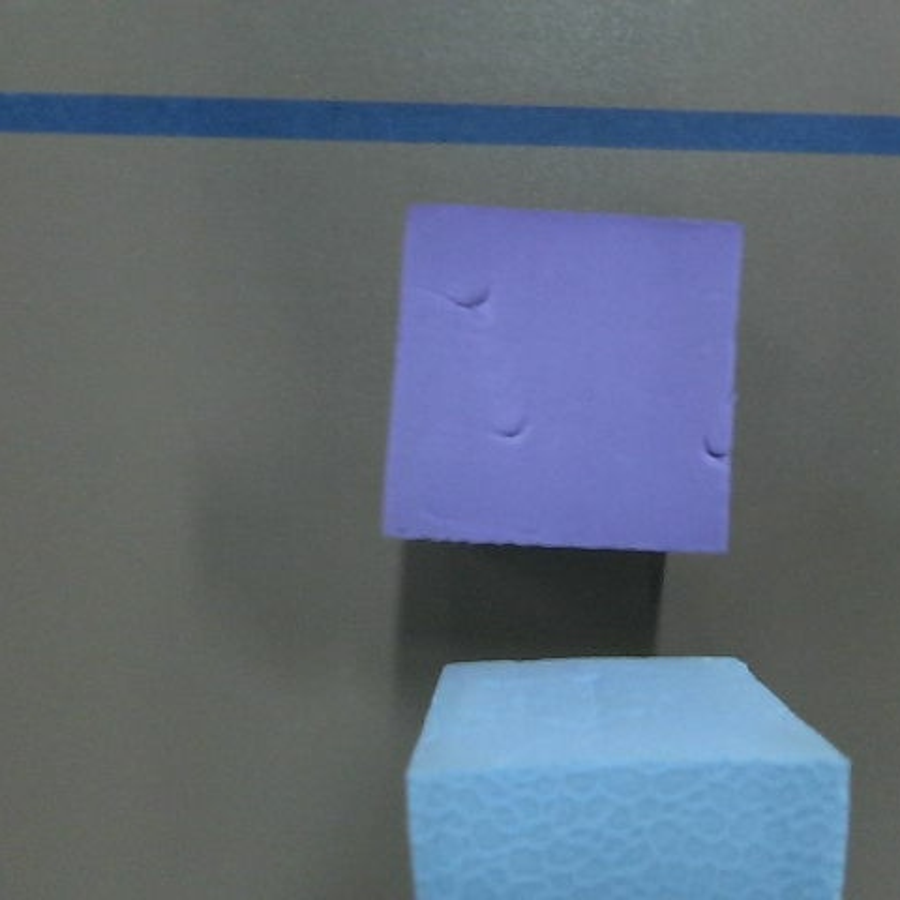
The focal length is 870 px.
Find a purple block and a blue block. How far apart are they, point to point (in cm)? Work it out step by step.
Purple block: pixel (567, 375), depth ≈ 15.2 cm
Blue block: pixel (629, 790), depth ≈ 11.2 cm
Offset in the image plane ≈ 5.8 cm
Depth offset = 15.2 - 11.2 = 4.0 cm
Distance = sqrt(offset in the image plane^2 + depth offset^2) = sqrt(5.8^2 + 4.0^2) = 7.0 cm
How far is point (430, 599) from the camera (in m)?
0.210
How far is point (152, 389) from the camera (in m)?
0.212
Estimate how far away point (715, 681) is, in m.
0.145
